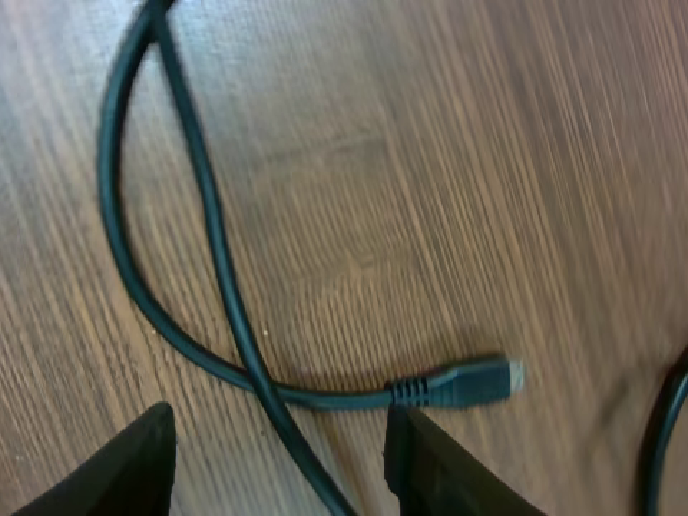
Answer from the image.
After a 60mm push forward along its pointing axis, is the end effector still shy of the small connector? no
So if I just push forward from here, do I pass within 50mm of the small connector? no
